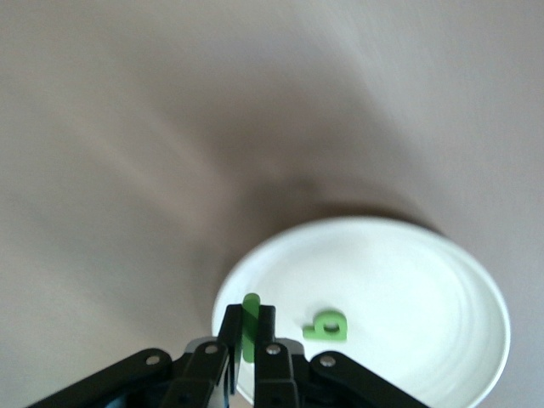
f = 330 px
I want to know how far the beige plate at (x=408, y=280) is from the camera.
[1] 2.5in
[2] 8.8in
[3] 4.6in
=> [2] 8.8in
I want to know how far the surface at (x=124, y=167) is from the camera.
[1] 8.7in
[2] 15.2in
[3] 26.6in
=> [1] 8.7in
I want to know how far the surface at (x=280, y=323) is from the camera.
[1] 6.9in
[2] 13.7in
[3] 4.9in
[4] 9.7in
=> [4] 9.7in
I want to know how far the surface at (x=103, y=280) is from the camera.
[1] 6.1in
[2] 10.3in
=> [2] 10.3in
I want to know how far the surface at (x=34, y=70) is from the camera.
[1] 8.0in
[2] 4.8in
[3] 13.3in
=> [1] 8.0in
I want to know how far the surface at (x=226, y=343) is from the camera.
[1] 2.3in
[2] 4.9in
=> [2] 4.9in
